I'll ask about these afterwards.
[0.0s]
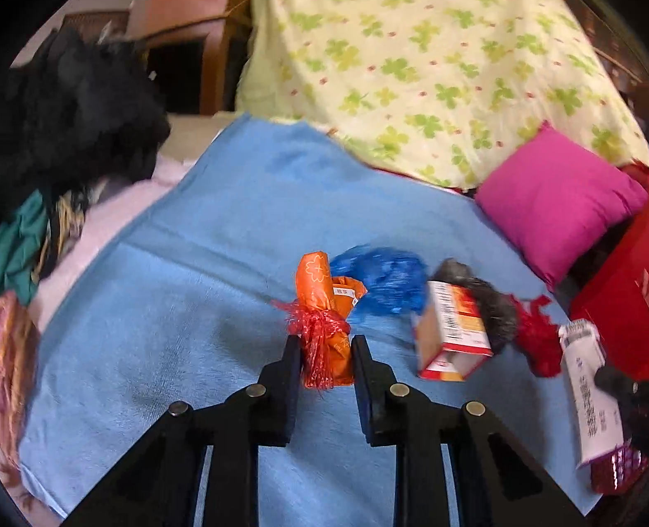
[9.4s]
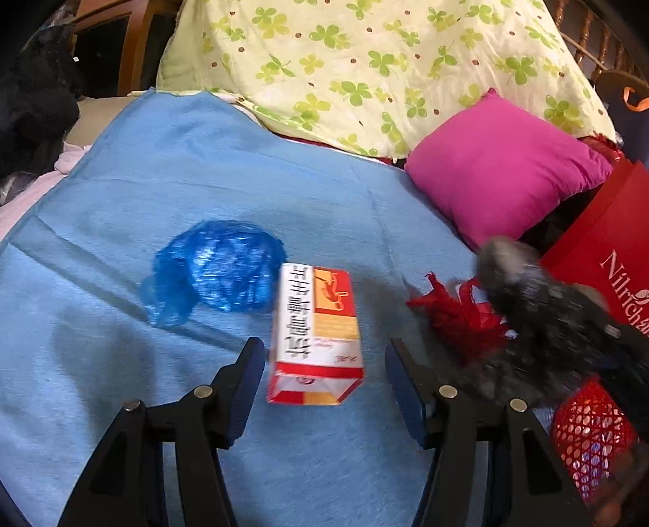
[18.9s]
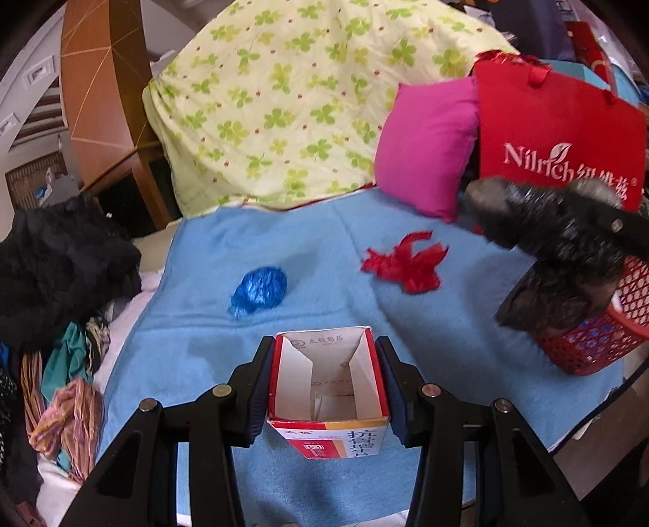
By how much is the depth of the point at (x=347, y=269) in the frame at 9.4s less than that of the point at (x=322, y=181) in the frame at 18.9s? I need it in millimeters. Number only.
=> 659
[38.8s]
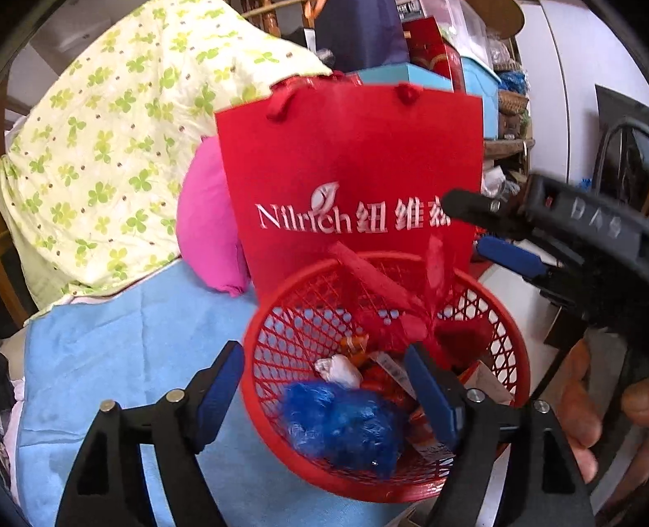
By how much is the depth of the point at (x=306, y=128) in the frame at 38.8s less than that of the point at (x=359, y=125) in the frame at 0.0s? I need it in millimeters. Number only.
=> 426
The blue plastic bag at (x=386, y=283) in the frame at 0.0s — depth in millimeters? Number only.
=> 213
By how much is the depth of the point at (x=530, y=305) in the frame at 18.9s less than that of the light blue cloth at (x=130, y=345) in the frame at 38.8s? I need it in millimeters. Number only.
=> 264
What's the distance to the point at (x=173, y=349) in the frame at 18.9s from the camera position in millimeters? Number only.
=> 364
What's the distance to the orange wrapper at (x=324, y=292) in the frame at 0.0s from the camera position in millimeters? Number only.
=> 122
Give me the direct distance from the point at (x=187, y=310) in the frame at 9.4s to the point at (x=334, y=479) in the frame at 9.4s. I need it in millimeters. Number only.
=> 142
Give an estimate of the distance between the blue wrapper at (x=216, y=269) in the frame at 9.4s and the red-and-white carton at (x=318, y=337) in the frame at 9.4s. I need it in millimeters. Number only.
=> 73
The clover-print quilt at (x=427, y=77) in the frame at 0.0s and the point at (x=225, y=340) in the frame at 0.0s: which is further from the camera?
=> clover-print quilt at (x=427, y=77) in the frame at 0.0s
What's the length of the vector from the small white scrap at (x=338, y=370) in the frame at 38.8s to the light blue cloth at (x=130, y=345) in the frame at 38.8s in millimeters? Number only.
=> 431
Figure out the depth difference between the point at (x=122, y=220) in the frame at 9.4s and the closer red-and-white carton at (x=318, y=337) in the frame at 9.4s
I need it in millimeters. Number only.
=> 81
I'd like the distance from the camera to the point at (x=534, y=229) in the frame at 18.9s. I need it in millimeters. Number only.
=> 101
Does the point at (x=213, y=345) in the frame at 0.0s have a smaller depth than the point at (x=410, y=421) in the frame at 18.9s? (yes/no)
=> No
